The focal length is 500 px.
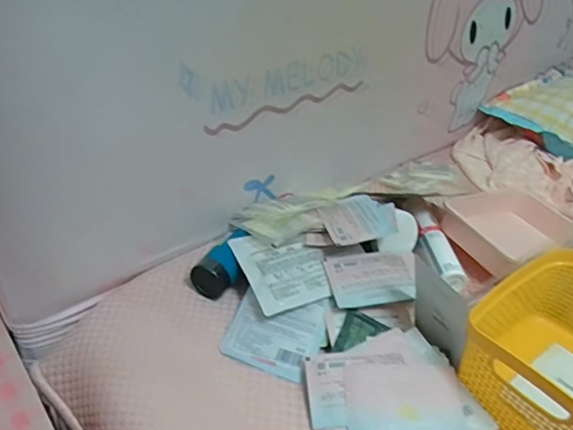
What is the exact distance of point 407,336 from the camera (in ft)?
1.859

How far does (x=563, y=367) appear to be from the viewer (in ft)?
1.891

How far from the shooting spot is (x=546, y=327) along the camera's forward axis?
630 mm

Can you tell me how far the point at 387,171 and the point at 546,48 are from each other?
0.514m

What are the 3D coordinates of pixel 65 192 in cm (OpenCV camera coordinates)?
(-26.4, -2.7, 60.0)

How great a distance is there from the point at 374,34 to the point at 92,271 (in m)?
0.517

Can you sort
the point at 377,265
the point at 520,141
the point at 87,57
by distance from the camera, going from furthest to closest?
the point at 520,141 > the point at 377,265 > the point at 87,57

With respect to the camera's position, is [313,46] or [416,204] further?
[416,204]

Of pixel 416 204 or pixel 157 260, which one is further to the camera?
pixel 416 204

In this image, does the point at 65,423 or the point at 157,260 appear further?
the point at 157,260

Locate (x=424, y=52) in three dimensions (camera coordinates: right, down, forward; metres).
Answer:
(0.227, -0.267, 0.825)

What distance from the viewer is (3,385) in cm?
55.1

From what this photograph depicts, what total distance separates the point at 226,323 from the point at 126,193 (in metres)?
0.204

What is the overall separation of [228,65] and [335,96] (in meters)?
0.196

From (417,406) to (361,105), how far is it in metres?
0.461

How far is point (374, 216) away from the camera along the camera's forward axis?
670 mm

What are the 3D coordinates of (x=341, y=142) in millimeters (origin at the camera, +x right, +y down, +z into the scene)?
(89, -116, 805)

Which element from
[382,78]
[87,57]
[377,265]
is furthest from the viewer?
[382,78]

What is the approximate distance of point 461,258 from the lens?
75.1cm

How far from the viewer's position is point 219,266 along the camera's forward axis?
0.632 metres

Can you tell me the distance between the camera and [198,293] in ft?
2.103

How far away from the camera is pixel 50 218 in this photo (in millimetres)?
617

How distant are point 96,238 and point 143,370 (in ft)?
0.601
